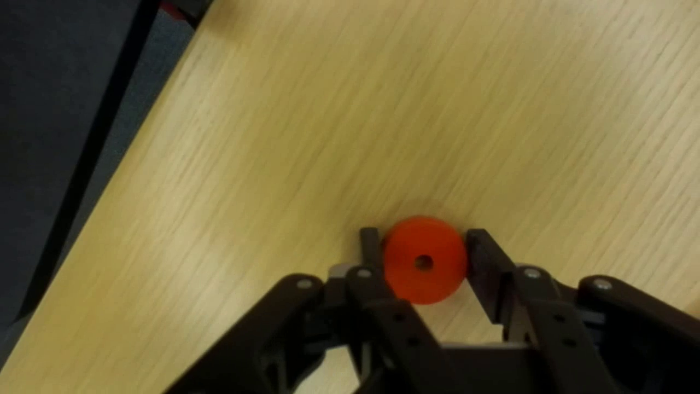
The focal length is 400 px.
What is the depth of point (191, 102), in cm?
16.0
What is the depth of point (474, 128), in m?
0.165
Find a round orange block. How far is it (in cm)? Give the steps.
Pixel: (424, 245)
Edges: (425, 216), (425, 303)
Span in the image = 303 − 216 = 87 px
Real span ≈ 3.4 cm
Depth = focal length × real span ÷ span in the image = 400 × 3.4 ÷ 87 = 15.6 cm
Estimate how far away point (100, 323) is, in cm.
17.5
